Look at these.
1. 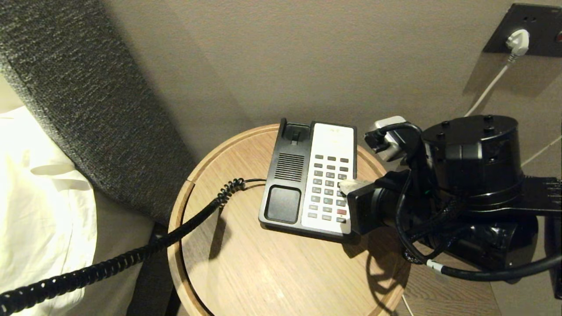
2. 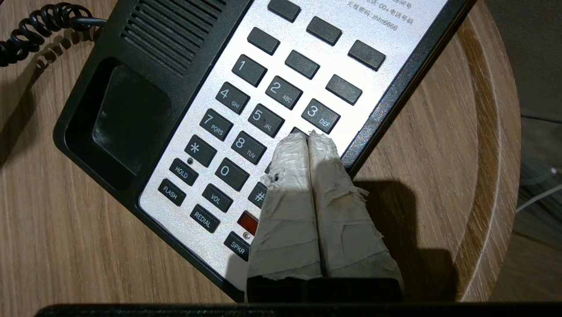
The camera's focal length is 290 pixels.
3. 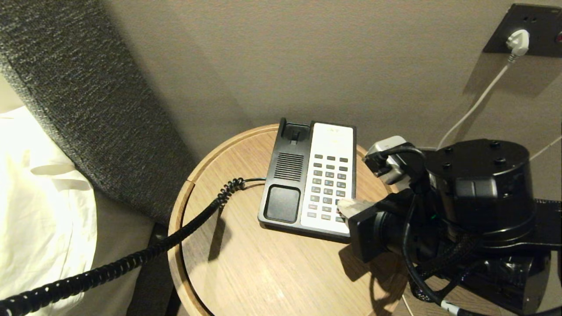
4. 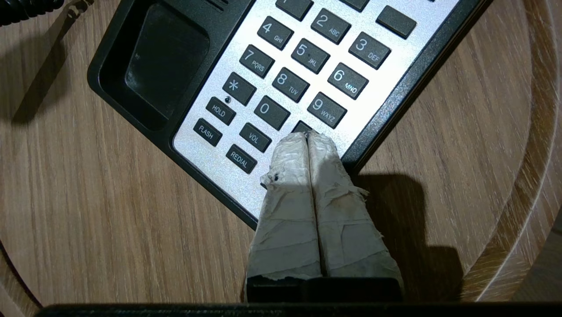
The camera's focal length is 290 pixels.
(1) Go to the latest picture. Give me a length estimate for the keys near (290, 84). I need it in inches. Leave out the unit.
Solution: 0.6
